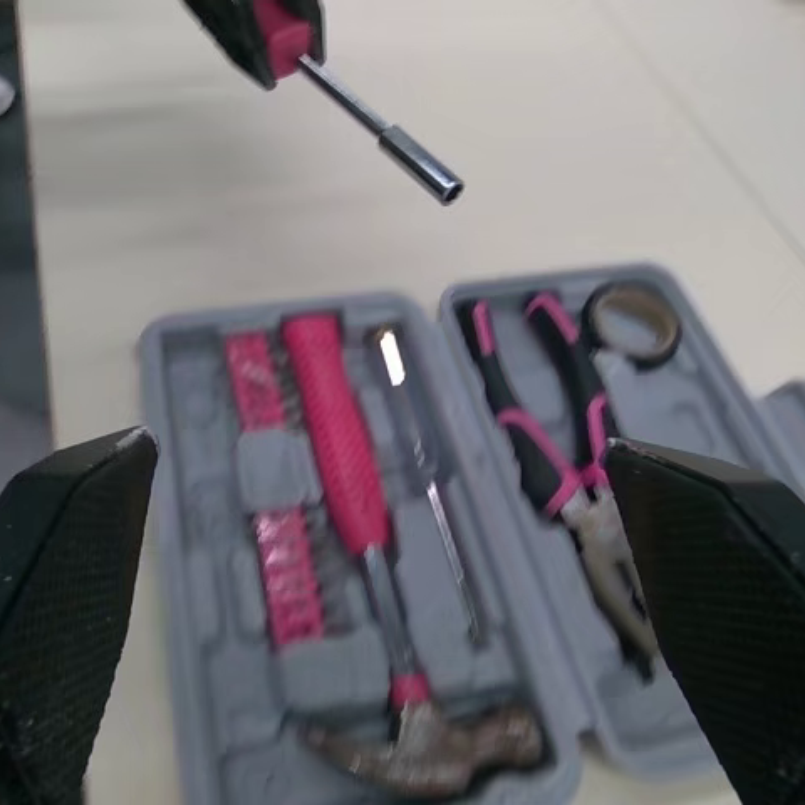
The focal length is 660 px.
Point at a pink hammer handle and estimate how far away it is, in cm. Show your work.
Pixel: (339, 436)
Opposite edges: (313, 440), (365, 427)
Apparent span = √((365 - 313)² + (440 - 427)²) = 54 px
Real span ≈ 2.1 cm
Distance from the camera = focal length × real span / apparent span = 660 × 2.1 / 54 = 25.7 cm
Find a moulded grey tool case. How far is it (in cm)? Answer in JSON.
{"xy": [245, 691], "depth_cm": 20.8}
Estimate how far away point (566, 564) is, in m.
0.237
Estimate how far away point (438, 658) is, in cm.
21.5
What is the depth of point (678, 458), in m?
0.087
